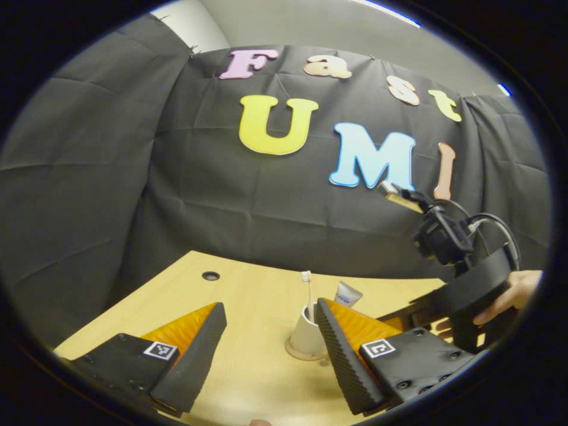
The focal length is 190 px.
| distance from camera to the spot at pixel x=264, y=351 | 0.281 metres |
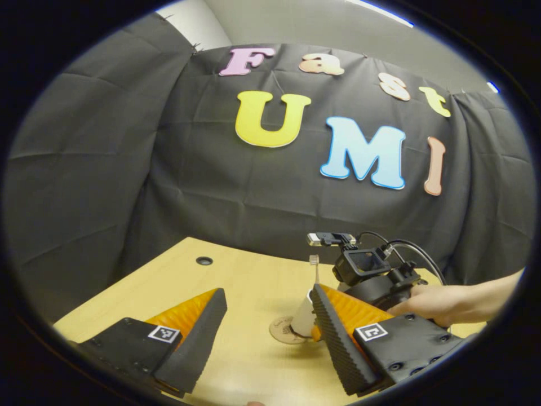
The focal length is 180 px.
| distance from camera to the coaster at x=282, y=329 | 0.306 metres |
